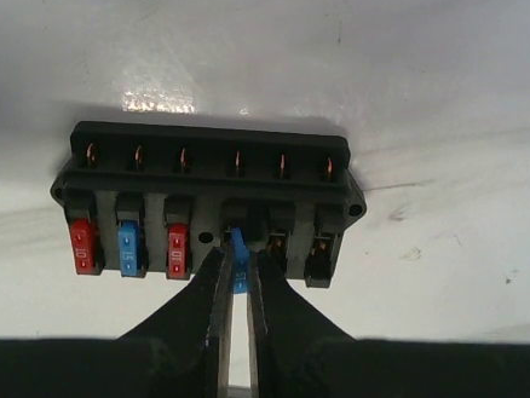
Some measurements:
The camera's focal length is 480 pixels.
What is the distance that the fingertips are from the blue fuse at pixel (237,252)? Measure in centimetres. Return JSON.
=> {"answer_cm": 1.1}
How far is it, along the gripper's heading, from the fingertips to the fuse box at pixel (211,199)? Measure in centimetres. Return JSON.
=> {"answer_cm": 1.5}
